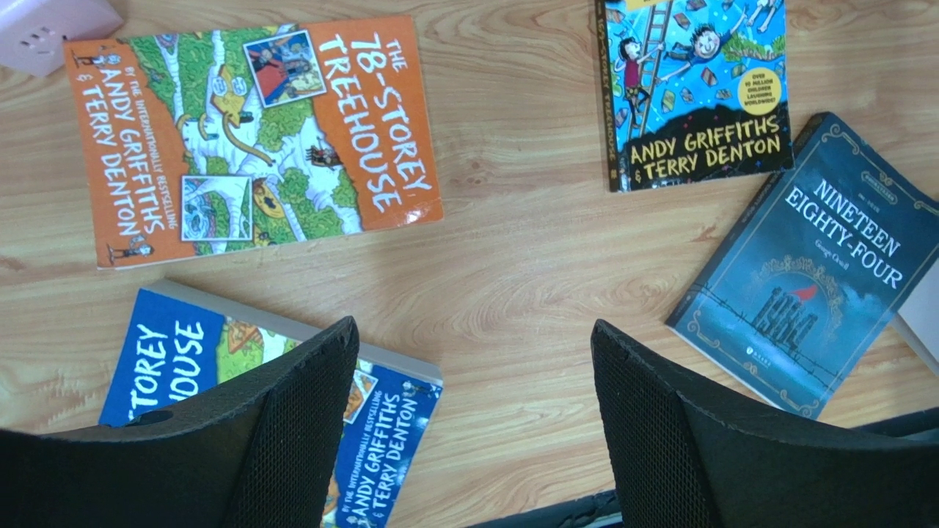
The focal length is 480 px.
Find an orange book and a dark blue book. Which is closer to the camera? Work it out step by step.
Orange book: at (253, 137), depth ≈ 28.4 cm
Dark blue book: at (815, 265), depth ≈ 37.8 cm
Depths: 28.4 < 37.8
Answer: orange book
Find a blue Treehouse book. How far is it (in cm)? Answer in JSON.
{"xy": [165, 364], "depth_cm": 29.6}
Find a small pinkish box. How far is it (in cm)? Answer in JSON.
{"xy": [55, 27], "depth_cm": 25.3}
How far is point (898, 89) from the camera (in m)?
0.394
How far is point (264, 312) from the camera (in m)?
0.327
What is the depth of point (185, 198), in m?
0.275
